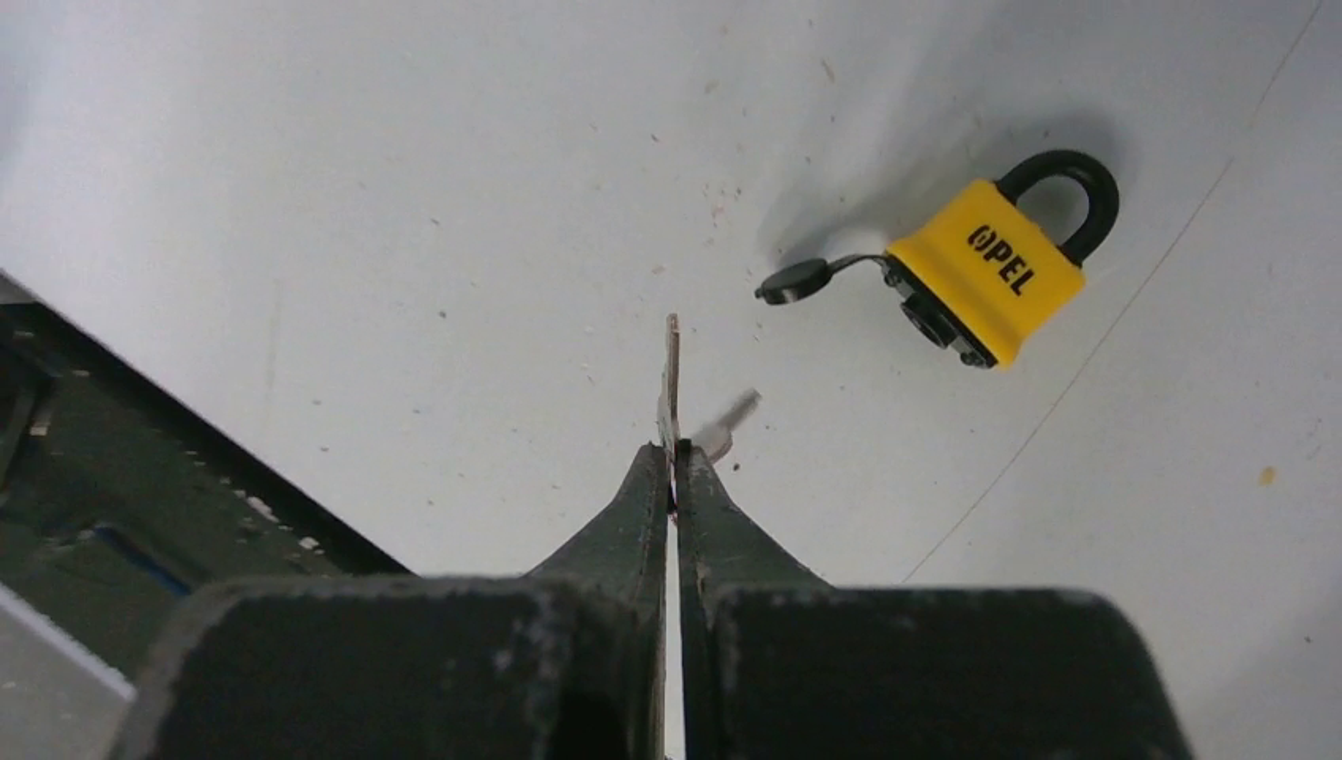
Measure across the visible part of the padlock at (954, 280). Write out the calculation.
True size ≈ 4.6 cm
Opposite edges: (928, 222), (994, 366)
Size in pixels = √((994 - 928)² + (366 - 222)²) = 158 px
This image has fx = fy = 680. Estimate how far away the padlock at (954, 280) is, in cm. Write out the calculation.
Depth = focal length · true size / size in pixels = 680 · 4.6 / 158 = 19.8 cm
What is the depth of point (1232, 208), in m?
0.202
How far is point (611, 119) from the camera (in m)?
0.232
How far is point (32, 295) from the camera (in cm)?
29.3
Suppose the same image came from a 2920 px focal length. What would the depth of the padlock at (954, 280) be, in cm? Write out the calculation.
Depth = focal length · true size / size in pixels = 2920 · 4.6 / 158 = 85.0 cm
